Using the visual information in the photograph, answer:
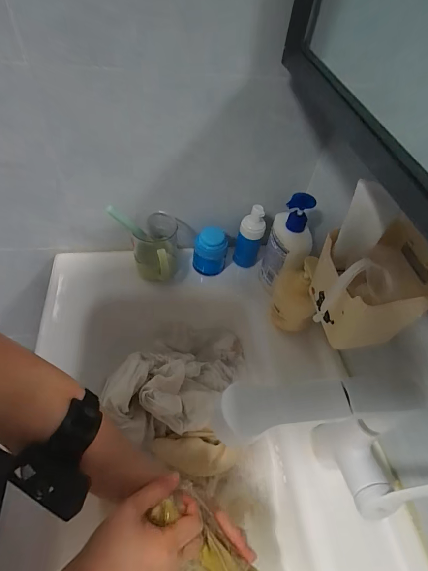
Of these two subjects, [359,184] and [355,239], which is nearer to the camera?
[359,184]

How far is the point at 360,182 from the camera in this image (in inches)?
12.22

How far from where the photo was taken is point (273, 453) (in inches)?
19.05

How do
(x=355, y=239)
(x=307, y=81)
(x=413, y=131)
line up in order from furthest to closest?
(x=413, y=131) → (x=307, y=81) → (x=355, y=239)

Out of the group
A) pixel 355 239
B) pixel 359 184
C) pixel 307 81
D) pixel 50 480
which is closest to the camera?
pixel 50 480

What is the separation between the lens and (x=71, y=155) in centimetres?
49.1

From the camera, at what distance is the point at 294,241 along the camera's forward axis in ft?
1.76

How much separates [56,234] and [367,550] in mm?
705

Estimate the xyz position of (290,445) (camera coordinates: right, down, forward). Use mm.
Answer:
(120, 249, 498)

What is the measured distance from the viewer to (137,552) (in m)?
0.28

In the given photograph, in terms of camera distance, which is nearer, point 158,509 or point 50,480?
point 50,480

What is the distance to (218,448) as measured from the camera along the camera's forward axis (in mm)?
460

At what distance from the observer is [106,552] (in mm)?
282

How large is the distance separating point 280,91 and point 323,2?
0.415ft

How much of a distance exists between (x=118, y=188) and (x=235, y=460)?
48.8cm

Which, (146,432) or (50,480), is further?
(146,432)

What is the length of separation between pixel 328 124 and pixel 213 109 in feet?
0.75

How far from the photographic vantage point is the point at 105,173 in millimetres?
530

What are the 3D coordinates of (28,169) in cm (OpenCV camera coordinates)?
(-29.6, -18.5, 50.9)

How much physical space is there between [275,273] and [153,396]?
30.4cm

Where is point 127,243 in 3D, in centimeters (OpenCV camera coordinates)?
(-17.8, -8.5, 65.5)

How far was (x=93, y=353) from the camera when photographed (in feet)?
2.07

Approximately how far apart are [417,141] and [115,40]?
55.7 centimetres
